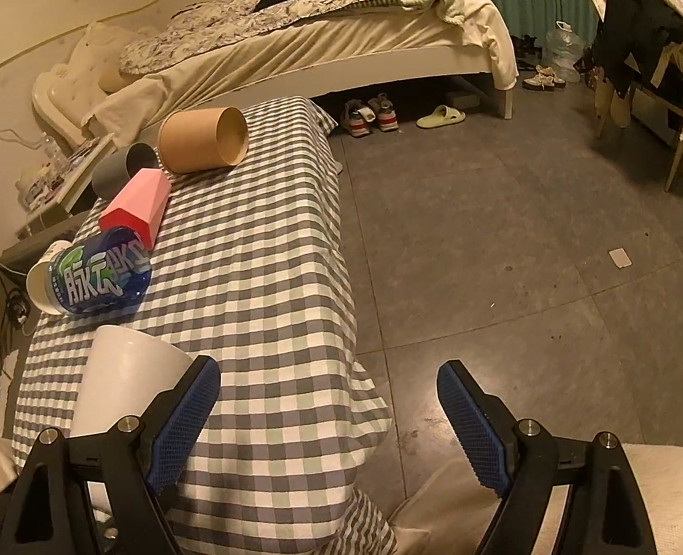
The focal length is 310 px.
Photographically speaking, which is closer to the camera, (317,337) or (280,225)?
(317,337)

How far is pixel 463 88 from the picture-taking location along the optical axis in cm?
139.1

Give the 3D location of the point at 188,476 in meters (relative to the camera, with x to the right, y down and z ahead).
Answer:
(-0.092, 0.122, 0.146)

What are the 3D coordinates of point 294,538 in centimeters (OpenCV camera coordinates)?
(-2.3, 13.5, 11.9)

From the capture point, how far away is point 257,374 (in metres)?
0.18

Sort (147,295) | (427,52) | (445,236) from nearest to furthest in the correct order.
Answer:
(147,295), (445,236), (427,52)

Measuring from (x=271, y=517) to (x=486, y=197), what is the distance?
3.401 feet

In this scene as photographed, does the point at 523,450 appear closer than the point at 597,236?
Yes

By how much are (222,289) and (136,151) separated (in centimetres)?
29.6

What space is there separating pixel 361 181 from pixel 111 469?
113.0cm

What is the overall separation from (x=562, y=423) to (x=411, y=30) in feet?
4.45

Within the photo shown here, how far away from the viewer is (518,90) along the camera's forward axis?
142.4 centimetres

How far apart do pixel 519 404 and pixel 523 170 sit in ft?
2.82

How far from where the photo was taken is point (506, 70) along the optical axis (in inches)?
38.79

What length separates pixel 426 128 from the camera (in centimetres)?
125.6

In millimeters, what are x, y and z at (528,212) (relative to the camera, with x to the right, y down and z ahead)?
(607, -207, 867)

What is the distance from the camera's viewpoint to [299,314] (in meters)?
0.20

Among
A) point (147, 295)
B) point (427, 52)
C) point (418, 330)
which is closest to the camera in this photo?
point (147, 295)

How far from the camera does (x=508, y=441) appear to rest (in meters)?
0.06

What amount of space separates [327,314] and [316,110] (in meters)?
0.42

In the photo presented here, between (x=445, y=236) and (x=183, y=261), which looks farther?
(x=445, y=236)

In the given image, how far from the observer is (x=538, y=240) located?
79.7 cm

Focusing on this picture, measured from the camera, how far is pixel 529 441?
6.3 cm
